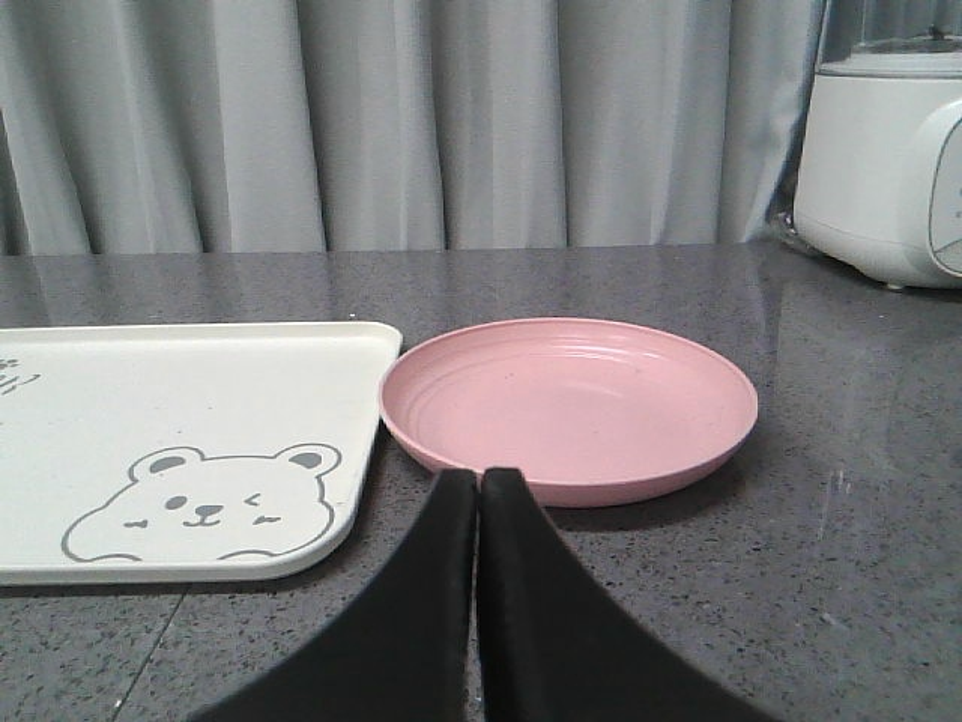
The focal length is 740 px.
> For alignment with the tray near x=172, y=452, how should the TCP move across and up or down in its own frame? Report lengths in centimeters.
15.6 cm to the left, 12.3 cm down
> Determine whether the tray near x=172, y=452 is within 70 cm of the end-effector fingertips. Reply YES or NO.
YES
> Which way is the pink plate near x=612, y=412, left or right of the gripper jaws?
right
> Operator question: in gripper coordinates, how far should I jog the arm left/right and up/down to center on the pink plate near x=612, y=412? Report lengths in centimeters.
7.6 cm to the right, 11.6 cm down
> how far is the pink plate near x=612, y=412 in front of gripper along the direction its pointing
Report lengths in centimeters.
approx. 26.7 cm
